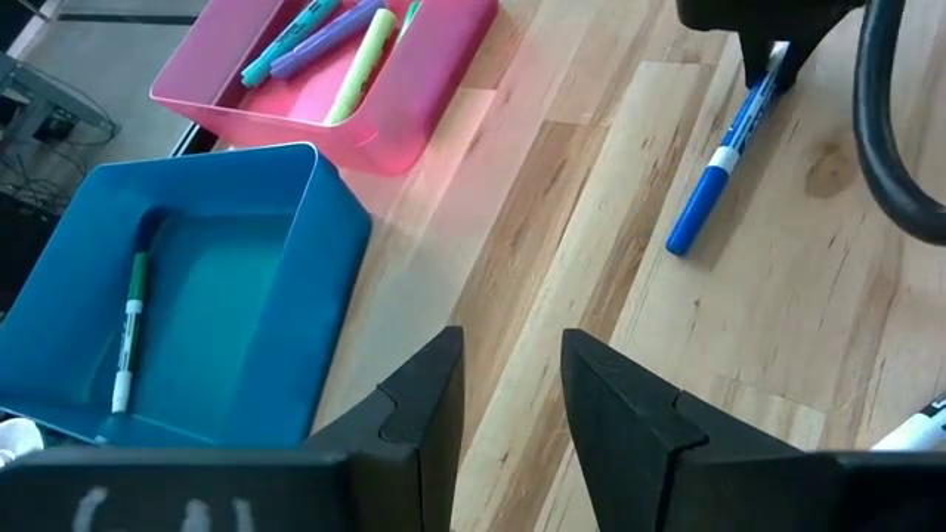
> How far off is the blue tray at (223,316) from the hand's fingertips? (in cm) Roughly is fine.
about 30 cm
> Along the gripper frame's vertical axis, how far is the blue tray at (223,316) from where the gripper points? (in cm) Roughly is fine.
down 9 cm
